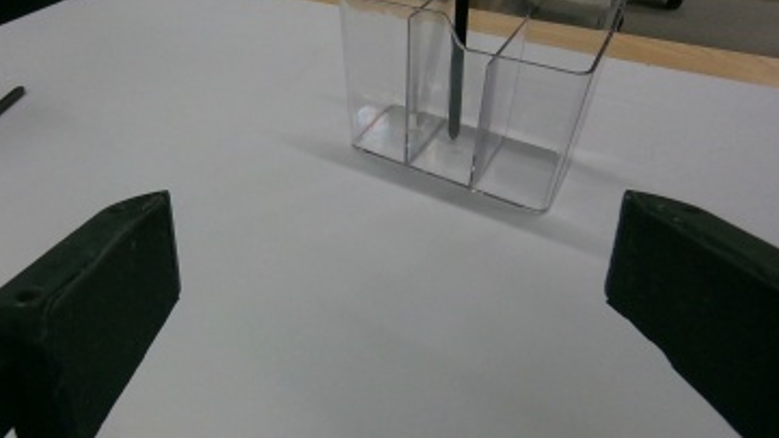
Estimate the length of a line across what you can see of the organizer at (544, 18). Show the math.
Physical span ≈ 12.6 cm
Edges: (342, 17), (585, 105)
Apparent span = √((585 - 342)² + (105 - 17)²) = 258 px
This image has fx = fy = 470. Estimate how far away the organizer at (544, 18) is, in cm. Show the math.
Distance from the camera = focal length · physical span / apparent span = 470 · 12.6 / 258 = 23.0 cm
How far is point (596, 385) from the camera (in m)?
0.183
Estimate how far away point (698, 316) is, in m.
0.073
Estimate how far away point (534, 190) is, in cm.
24.5
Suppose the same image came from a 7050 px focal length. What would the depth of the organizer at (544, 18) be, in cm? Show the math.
Distance from the camera = focal length · physical span / apparent span = 7050 · 12.6 / 258 = 344.3 cm
